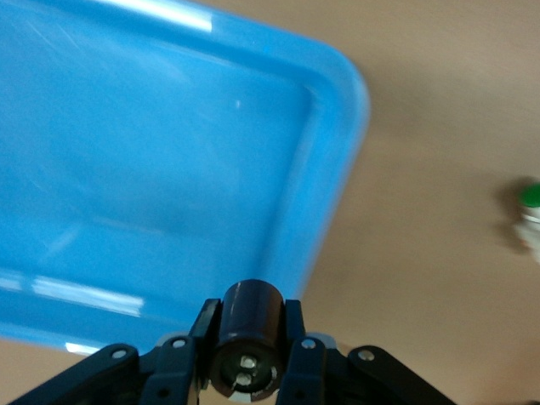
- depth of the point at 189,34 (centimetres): 18.4
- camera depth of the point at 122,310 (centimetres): 27.7
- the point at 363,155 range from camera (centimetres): 22.6
